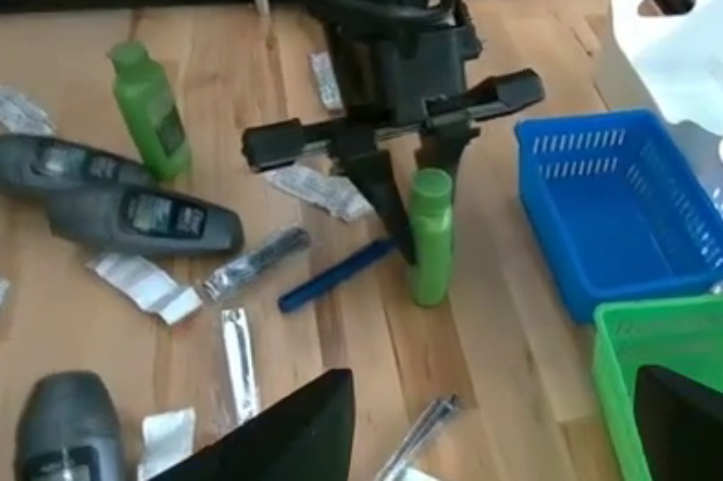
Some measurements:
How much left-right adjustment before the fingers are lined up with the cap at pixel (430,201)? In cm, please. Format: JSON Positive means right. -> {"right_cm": -2.1}
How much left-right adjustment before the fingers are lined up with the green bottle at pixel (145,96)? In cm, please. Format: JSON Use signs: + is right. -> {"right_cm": -20.7}
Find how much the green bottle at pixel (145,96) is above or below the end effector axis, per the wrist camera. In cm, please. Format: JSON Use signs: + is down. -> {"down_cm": -3.6}
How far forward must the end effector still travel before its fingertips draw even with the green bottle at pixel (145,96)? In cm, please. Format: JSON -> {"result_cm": 30.4}
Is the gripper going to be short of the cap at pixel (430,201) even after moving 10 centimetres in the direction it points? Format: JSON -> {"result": true}
